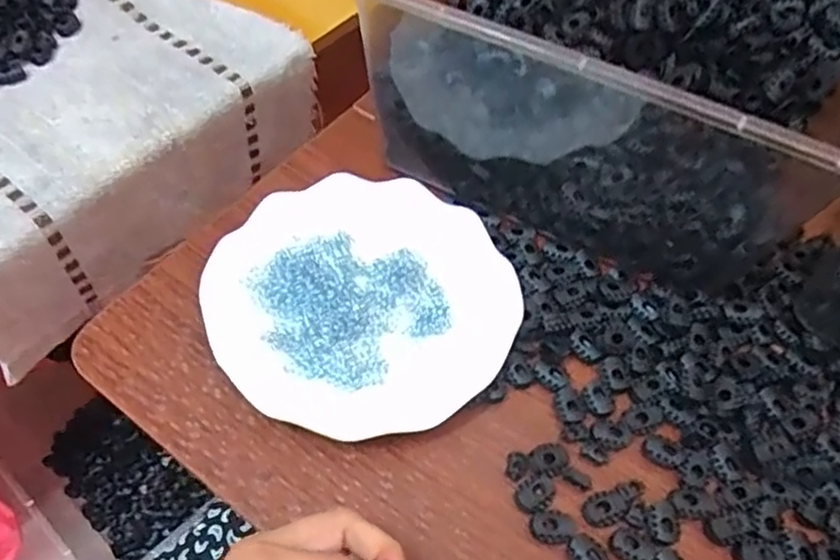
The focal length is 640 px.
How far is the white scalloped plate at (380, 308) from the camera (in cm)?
40.2
